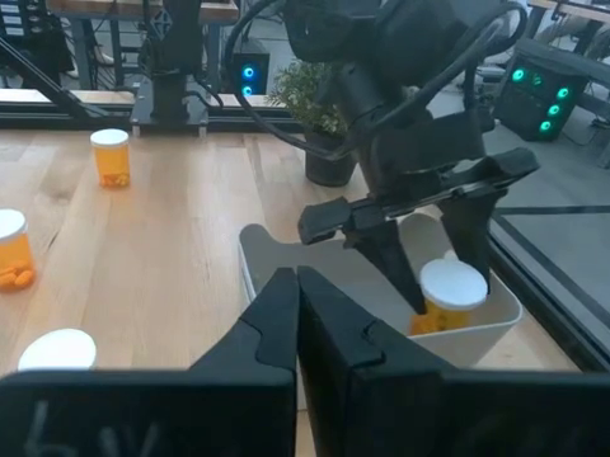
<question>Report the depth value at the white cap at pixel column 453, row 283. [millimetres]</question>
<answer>302 millimetres</answer>
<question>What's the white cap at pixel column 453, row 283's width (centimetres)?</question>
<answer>5.0 centimetres</answer>
